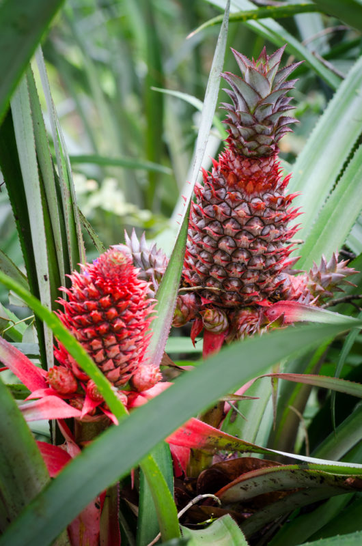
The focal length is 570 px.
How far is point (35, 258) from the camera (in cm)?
48.9
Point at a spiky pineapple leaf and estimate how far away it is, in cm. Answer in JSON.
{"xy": [33, 198], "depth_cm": 48.3}
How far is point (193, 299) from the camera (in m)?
0.529
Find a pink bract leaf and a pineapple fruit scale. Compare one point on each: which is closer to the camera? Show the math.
Pink bract leaf: at (210, 439), depth ≈ 44.0 cm
Pineapple fruit scale: at (244, 217), depth ≈ 49.9 cm
Depths: 44.0 < 49.9
Closer to the camera: pink bract leaf
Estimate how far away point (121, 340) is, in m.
0.436
